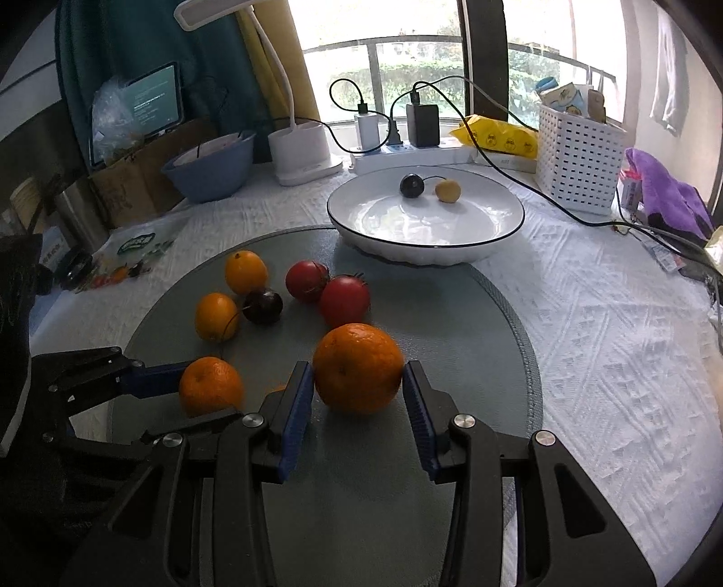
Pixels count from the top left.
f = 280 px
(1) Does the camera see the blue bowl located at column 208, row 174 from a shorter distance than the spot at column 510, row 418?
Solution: No
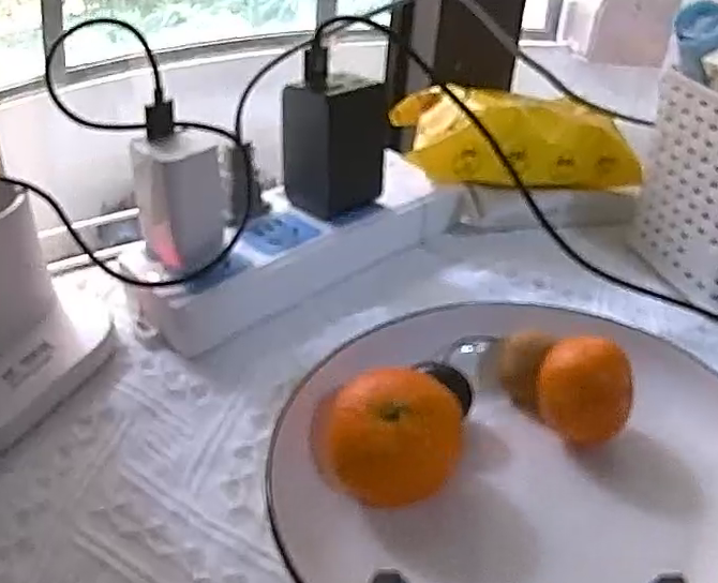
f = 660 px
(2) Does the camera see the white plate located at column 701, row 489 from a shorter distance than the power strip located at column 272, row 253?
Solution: Yes
